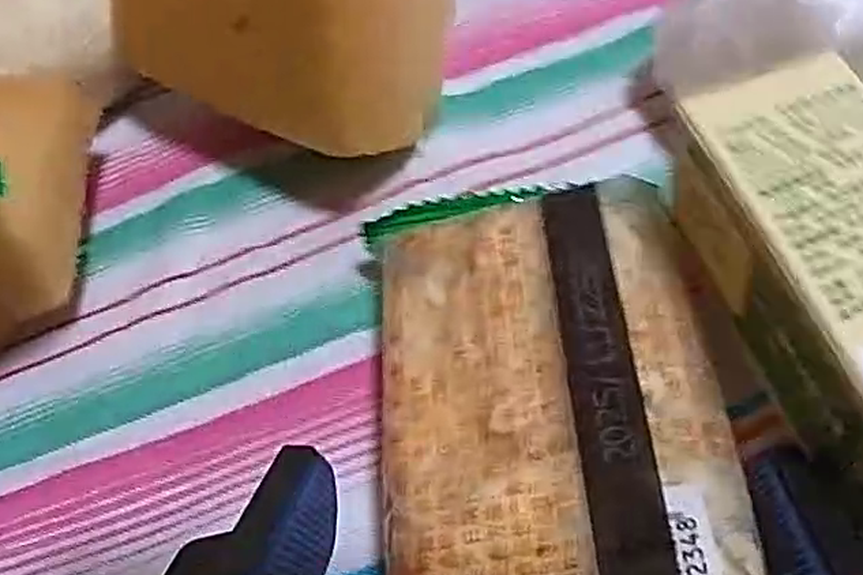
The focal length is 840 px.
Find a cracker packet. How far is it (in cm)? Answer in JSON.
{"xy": [567, 499], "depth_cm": 10.8}
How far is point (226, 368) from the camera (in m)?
0.151
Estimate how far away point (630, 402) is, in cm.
11.7
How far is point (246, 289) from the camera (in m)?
0.163
